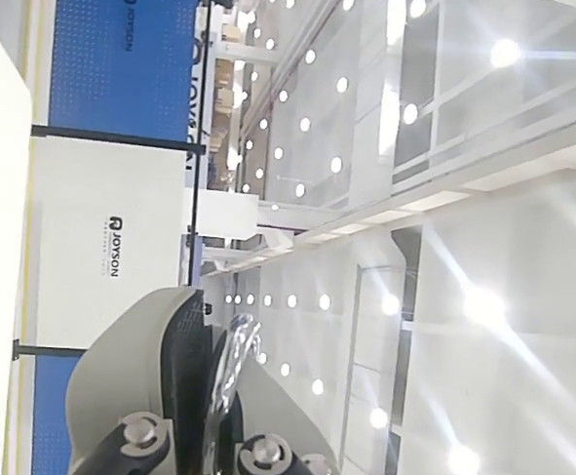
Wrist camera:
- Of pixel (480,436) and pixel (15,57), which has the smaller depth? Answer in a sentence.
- Measured from the camera, the closer of pixel (480,436) and pixel (15,57) is pixel (15,57).
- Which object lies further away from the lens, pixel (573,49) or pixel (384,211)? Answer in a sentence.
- Of pixel (573,49) and pixel (384,211), the one with the larger depth is pixel (384,211).
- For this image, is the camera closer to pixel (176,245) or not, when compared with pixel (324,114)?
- Yes.
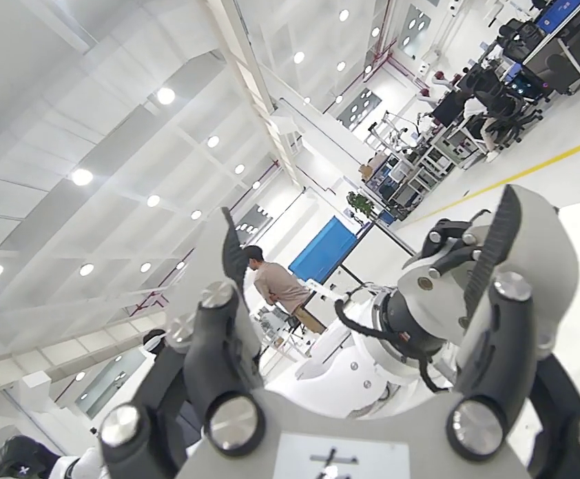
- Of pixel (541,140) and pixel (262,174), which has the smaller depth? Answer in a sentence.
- Measured from the camera, the closer of pixel (541,140) and pixel (262,174) is pixel (541,140).
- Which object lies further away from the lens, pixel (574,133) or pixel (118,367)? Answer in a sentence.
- Of pixel (574,133) and pixel (118,367), the one with the larger depth is pixel (118,367).
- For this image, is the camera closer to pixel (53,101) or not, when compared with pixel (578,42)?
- No.
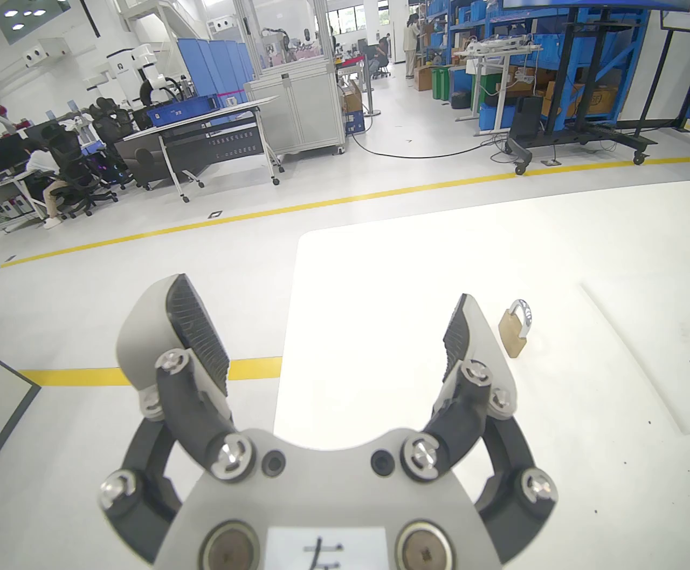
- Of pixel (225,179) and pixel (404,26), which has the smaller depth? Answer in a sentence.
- Measured from the camera, the closer of pixel (225,179) and pixel (404,26) is pixel (225,179).
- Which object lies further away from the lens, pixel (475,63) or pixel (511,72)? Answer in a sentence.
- Of pixel (475,63) and pixel (511,72), the one with the larger depth is pixel (475,63).
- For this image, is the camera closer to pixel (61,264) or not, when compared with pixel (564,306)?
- No.
